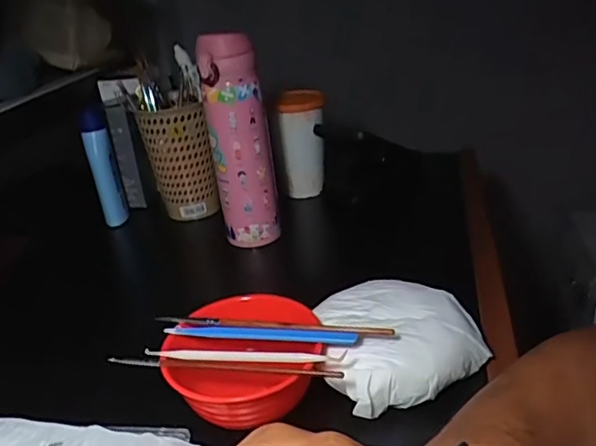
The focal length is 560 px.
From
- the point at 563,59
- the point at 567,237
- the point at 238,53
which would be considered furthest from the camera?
the point at 567,237

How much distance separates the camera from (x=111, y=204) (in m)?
0.690

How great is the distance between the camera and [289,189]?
28.01 inches

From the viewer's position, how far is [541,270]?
1086mm

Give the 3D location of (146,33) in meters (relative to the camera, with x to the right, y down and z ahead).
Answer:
(-0.293, -0.366, 1.074)

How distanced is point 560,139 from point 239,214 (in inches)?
21.92

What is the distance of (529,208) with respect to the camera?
99.8 cm

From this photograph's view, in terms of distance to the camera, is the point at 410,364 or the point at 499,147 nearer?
the point at 410,364

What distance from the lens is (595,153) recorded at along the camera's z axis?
925 mm

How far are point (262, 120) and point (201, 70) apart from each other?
0.078m

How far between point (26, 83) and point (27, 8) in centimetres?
9.2

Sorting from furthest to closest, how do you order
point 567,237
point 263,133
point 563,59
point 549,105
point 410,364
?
point 567,237, point 549,105, point 563,59, point 263,133, point 410,364

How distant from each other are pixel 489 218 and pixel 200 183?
547 millimetres

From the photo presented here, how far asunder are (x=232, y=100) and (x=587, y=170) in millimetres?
699

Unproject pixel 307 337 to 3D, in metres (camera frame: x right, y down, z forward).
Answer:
(0.007, 0.078, 0.376)

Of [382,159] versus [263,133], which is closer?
[263,133]

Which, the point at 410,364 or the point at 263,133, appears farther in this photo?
the point at 263,133

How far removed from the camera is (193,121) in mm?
639

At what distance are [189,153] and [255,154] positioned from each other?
0.392 feet

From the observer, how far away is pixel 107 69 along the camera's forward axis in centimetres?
75.7

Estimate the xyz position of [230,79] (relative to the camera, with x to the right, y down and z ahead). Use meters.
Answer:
(-0.065, -0.140, 0.539)

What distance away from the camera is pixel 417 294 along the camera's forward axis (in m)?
0.427

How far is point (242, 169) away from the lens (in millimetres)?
573
